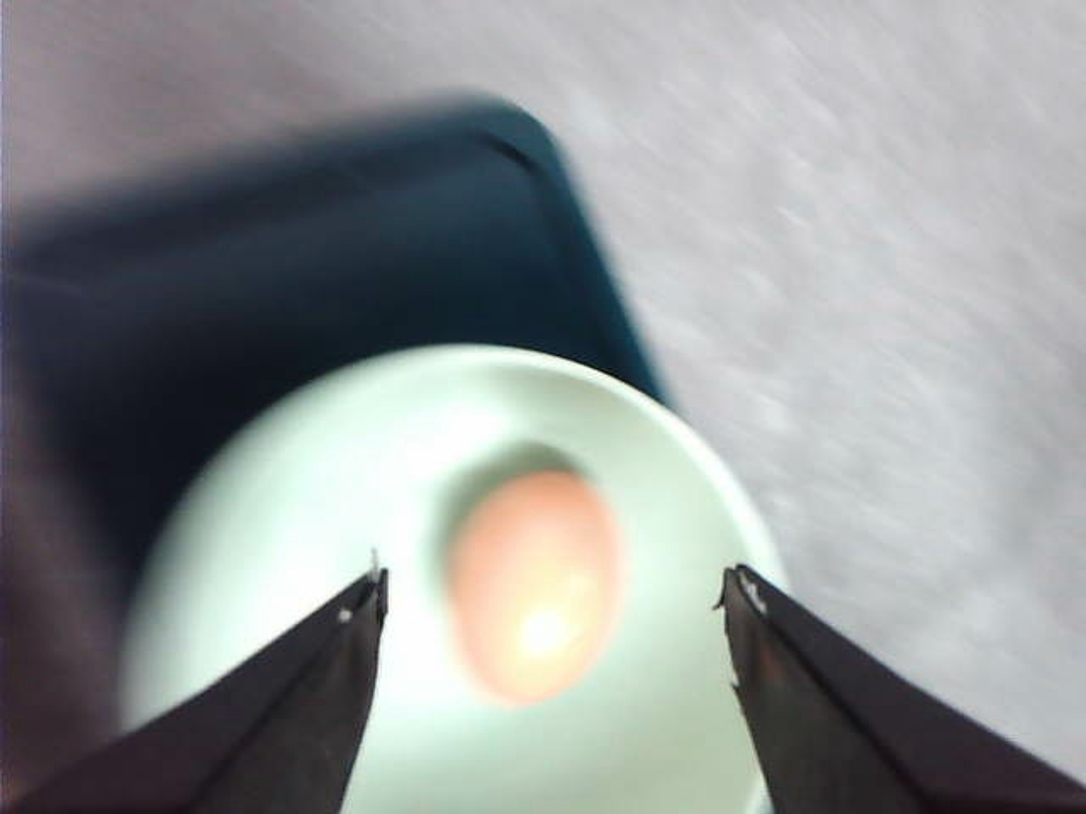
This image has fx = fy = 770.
> Edge to edge, how wide is the egg in inches? Reply in plain English.
2 inches wide.
> What's the depth to the egg in inches? Reply in plain English.
8 inches.
